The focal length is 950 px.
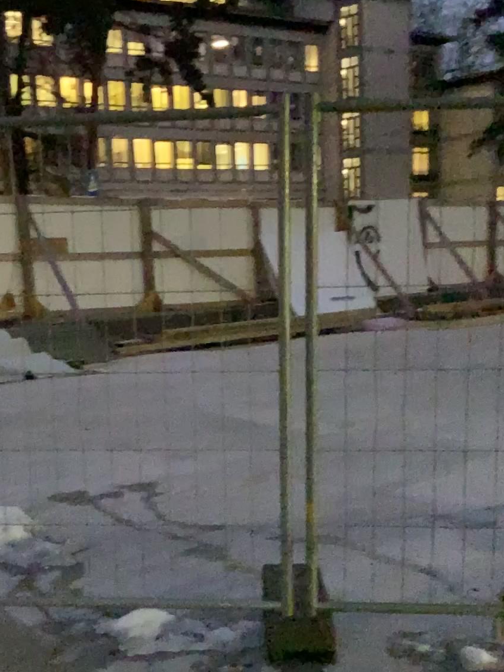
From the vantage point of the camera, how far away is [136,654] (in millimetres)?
3374

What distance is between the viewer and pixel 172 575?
162 inches

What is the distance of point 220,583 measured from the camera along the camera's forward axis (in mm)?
4028

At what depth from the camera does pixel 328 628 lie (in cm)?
352

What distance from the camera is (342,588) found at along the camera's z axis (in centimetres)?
406
